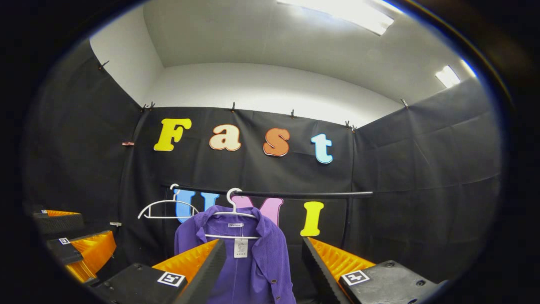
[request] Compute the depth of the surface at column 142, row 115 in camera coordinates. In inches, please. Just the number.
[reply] 40.5
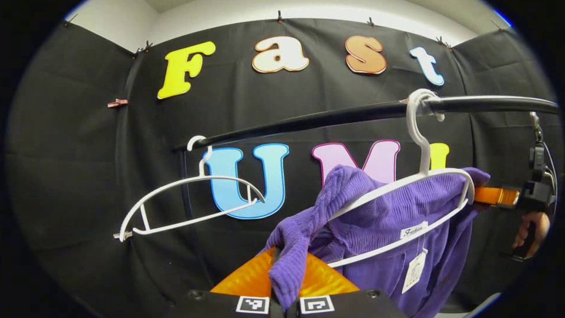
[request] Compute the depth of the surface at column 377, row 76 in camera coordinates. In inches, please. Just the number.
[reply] 25.7
